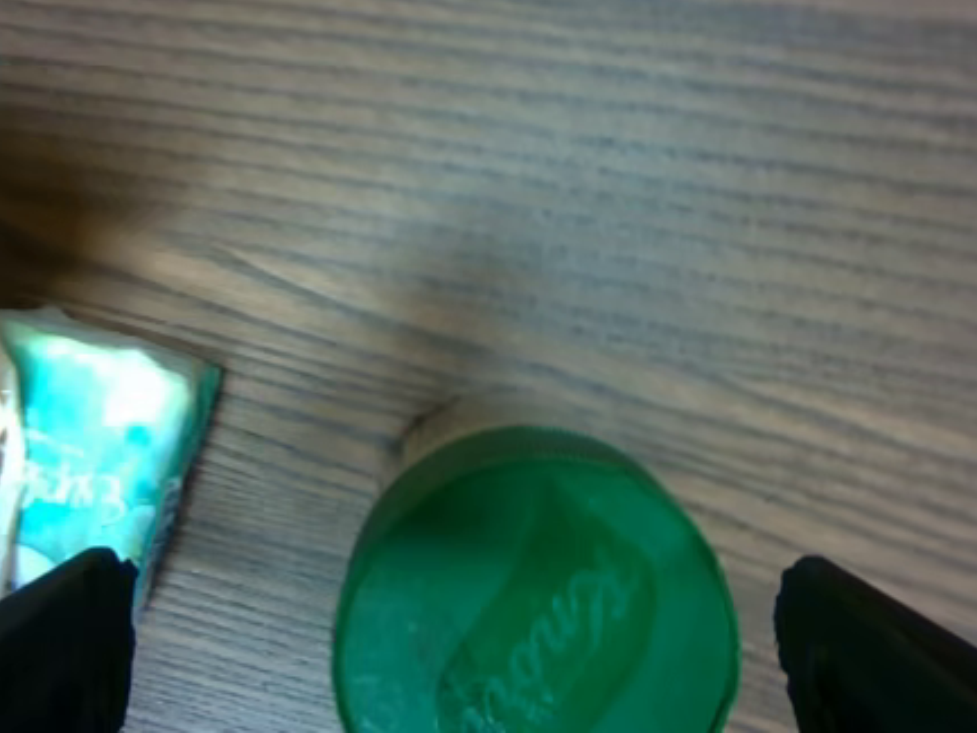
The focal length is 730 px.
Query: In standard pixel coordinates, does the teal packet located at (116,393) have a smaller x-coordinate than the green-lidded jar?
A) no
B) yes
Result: B
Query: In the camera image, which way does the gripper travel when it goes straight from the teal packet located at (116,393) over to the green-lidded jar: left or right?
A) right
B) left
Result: A
